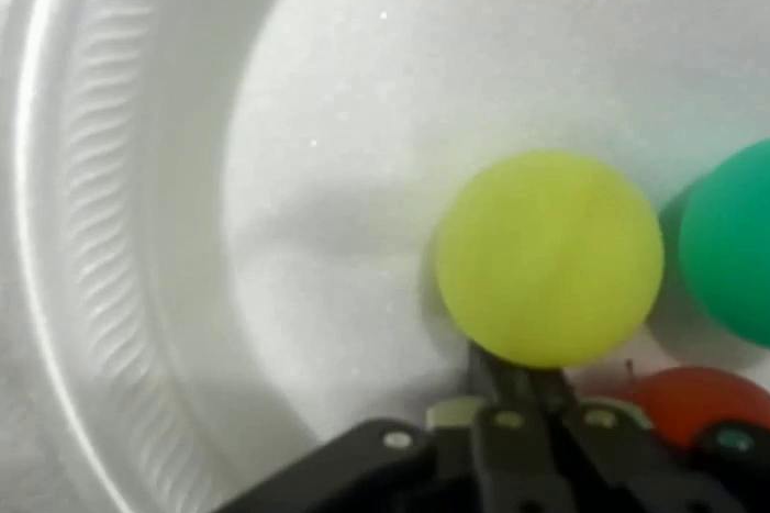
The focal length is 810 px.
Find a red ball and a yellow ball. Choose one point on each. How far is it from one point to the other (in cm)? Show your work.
Red ball: at (690, 398), depth ~ 14.6 cm
Yellow ball: at (549, 242), depth ~ 14.1 cm
Gap across the image ~ 3.9 cm
Depth gap = 14.6 - 14.1 = 0.5 cm
Distance = sqrt(gap across the image**2 + depth gap**2) = sqrt(3.9**2 + 0.5**2) = 3.9 cm
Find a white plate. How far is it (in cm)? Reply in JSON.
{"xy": [294, 44], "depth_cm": 15.5}
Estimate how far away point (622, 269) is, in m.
0.141
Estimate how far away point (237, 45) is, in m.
0.150
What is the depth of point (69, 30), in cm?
15.1
